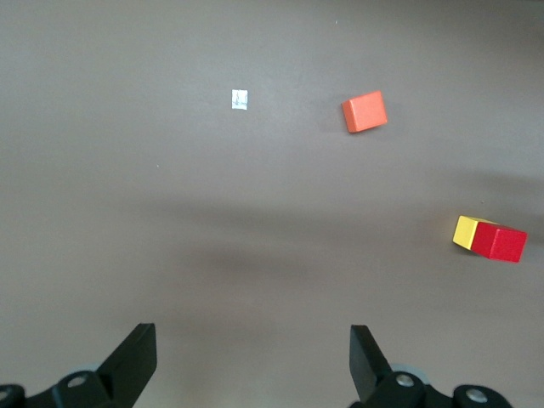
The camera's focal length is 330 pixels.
More than 20 cm between the camera and the red block at (499,243)? (Y/N)
Answer: Y
Identify whichever of the point at (135,388) and the yellow cube at (464,231) lies farther from the camera.
Answer: the yellow cube at (464,231)
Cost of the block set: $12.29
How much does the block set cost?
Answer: $12.29
Which one is more in the foreground, the point at (529,261) or the orange cube at (365,111)?
Answer: the orange cube at (365,111)
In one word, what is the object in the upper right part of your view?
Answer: Block
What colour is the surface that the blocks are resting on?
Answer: Grey
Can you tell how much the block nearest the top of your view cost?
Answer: No, I can't tell its price.
